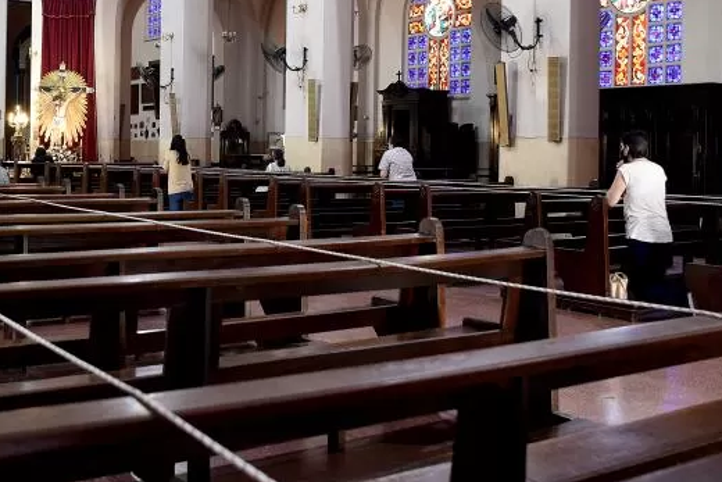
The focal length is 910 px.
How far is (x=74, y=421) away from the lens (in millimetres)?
1159

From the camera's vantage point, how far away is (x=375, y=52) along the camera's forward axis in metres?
20.1

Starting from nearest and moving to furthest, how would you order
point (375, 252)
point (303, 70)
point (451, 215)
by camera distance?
point (375, 252) → point (451, 215) → point (303, 70)

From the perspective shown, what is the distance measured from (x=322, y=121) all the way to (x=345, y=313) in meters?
9.53

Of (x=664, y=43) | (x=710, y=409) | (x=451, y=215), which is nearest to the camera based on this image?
(x=710, y=409)

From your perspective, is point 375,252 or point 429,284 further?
point 375,252

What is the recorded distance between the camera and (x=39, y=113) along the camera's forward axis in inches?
718

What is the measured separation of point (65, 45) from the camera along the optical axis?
731 inches

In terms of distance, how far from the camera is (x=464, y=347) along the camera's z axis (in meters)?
2.87

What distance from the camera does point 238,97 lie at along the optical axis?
2208cm

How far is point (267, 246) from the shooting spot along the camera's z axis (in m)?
3.19

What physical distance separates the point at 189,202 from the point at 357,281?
7740 mm

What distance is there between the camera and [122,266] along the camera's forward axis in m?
3.08

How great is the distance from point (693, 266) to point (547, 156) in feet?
14.9

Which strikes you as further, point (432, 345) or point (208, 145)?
point (208, 145)

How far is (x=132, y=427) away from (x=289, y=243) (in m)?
2.02

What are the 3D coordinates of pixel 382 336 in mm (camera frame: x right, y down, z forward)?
(72, 334, 3271)

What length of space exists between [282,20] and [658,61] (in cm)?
972

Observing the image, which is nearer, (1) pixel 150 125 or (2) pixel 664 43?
(2) pixel 664 43

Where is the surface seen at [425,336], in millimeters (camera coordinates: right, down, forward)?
(205, 306, 3013)

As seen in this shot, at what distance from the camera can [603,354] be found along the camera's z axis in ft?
5.60

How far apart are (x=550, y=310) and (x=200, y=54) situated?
45.3 feet

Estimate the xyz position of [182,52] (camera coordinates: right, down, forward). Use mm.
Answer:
(-3164, -3347, 15718)
